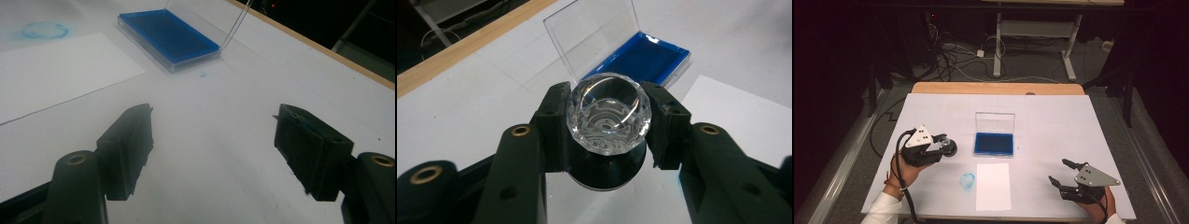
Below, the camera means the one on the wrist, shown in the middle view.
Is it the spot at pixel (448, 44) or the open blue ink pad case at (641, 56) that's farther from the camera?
spot at pixel (448, 44)
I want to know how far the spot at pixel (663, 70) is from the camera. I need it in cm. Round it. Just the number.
26
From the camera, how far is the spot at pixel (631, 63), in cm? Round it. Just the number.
27
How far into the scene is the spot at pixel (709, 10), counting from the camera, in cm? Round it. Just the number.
36
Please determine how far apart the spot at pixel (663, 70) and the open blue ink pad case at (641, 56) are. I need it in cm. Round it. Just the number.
4
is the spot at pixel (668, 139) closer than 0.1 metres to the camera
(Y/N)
Y
